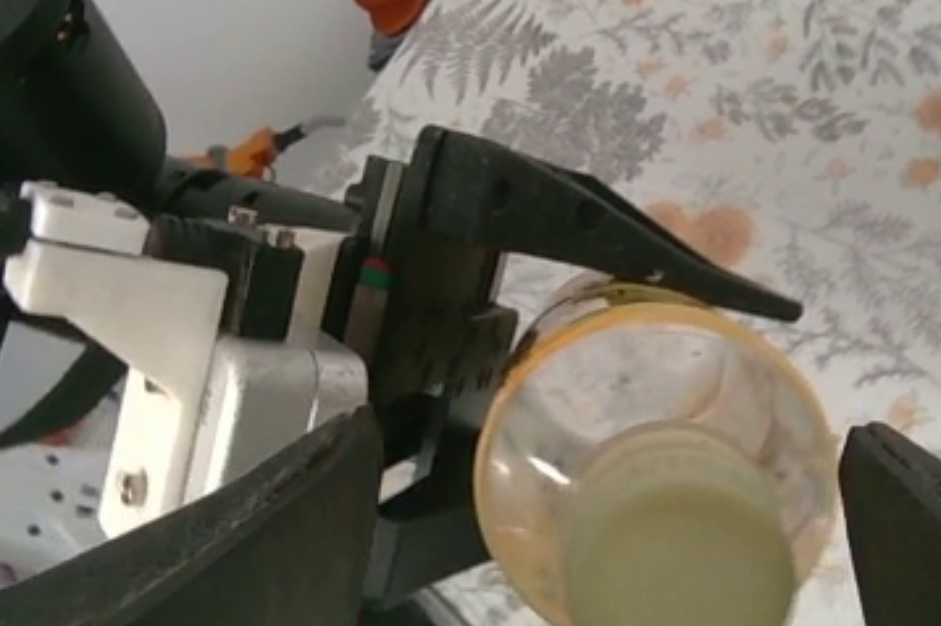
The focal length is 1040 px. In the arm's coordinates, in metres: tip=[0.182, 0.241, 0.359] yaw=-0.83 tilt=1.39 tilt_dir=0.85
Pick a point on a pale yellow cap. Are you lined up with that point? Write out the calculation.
Pale yellow cap: pixel (682, 585)
Where the gripper would land if it went straight down: (613, 440)
Offset right in the picture ~ 0.009 m
Offset up in the picture ~ -0.021 m
Picture right, in the arm's axes = (cos(yaw), sin(yaw)) = (cos(-0.83), sin(-0.83)) = (0.675, -0.738)
Picture up, in the arm's axes = (-sin(yaw), cos(yaw)) = (0.738, 0.675)
Move = offset right * picture right + offset up * picture up = 0.009 * (0.675, -0.738) + (-0.021) * (0.738, 0.675) = (-0.009, -0.021) m
Goal = tip + move = (0.182, 0.241) + (-0.009, -0.021) = (0.173, 0.220) m
Length of the move = sqrt((-0.009)**2 + (-0.021)**2) = 0.023 m
Lined up (within 0.02 m)? 0.023 >= 0.02, so no
